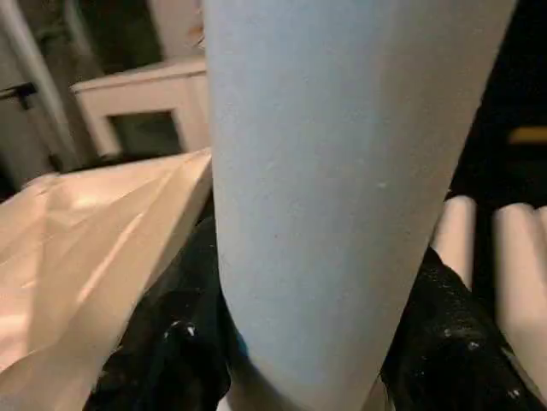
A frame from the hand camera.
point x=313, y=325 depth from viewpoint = 62 mm
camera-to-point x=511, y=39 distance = 431 mm
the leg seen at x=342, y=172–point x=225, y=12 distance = 27 mm
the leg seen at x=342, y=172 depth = 49 mm
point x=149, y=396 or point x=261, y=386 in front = point x=149, y=396
